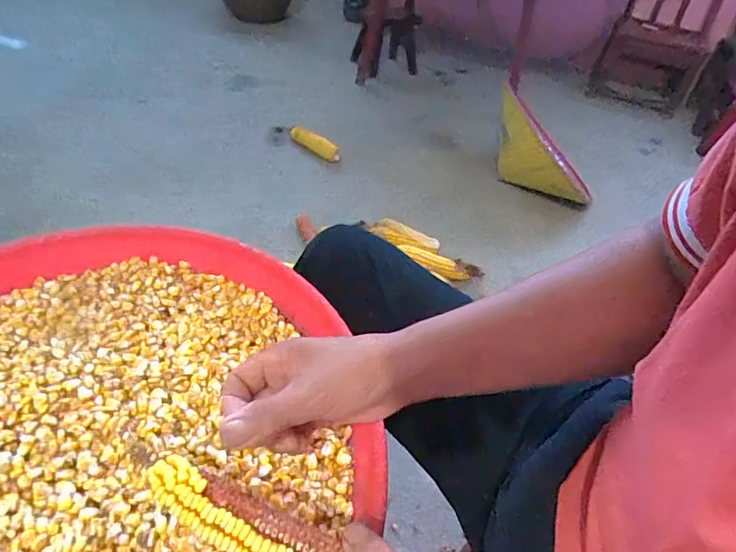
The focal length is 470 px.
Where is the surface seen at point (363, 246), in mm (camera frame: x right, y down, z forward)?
(-6, -34, 525)

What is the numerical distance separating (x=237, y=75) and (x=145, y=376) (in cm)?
172.6

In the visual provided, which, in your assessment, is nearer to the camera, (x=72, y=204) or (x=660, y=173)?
(x=72, y=204)

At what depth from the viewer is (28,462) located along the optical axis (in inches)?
13.94

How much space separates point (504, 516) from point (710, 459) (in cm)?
21.2

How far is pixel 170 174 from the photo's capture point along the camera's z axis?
4.546 feet

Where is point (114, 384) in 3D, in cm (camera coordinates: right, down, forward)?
(-21.9, 9.4, 40.1)

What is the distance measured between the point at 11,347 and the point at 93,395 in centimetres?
10.5

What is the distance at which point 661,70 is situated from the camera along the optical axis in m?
2.232

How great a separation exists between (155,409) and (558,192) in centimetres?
136.5

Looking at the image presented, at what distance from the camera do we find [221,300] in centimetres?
47.9

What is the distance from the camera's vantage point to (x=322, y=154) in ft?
4.922

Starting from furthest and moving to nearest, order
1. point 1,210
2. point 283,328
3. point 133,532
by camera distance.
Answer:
point 1,210
point 283,328
point 133,532

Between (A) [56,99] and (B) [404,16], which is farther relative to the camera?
(B) [404,16]

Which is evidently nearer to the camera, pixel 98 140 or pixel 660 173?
pixel 98 140

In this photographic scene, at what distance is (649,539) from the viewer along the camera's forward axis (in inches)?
8.29

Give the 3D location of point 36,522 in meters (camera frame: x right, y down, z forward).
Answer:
(-0.235, 0.174, 0.330)

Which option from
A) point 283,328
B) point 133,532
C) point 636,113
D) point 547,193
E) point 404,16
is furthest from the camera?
point 636,113

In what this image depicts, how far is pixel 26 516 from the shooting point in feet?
1.089

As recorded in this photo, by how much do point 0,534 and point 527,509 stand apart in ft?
1.232

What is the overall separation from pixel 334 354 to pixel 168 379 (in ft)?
0.619

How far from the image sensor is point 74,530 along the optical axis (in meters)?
0.325

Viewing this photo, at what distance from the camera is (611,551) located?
0.816 ft
